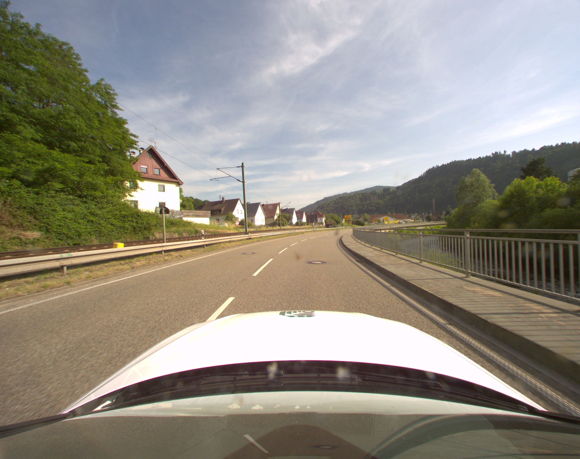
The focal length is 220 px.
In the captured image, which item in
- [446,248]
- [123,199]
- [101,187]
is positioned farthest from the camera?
[123,199]

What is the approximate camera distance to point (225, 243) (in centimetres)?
1675

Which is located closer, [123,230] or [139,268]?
[139,268]

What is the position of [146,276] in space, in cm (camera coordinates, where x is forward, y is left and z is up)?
(681, 462, -148)

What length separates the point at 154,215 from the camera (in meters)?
19.8

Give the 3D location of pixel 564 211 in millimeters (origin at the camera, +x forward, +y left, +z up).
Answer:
(22209, -27670, 1707)

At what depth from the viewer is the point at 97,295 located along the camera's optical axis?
482 cm

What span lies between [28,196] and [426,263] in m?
20.7

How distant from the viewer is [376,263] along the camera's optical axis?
8.06 m

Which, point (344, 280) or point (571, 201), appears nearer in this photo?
point (344, 280)

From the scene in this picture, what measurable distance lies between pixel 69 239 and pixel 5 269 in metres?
10.7

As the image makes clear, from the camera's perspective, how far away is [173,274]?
6863 millimetres

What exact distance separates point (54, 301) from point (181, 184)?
1434 inches

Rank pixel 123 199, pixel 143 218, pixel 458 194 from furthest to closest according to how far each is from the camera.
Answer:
1. pixel 458 194
2. pixel 123 199
3. pixel 143 218

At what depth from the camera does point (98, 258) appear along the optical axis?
22.4 ft

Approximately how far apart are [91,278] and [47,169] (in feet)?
40.1

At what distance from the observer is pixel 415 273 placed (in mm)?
6204

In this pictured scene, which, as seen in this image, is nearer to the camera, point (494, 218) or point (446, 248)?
point (446, 248)

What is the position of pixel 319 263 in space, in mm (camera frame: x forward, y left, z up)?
(9316, -1094, -1472)

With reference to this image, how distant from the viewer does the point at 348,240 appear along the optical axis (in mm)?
21969

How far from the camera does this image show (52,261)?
5.50 meters

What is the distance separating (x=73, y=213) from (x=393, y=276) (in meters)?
19.3

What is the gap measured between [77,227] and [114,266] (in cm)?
1013
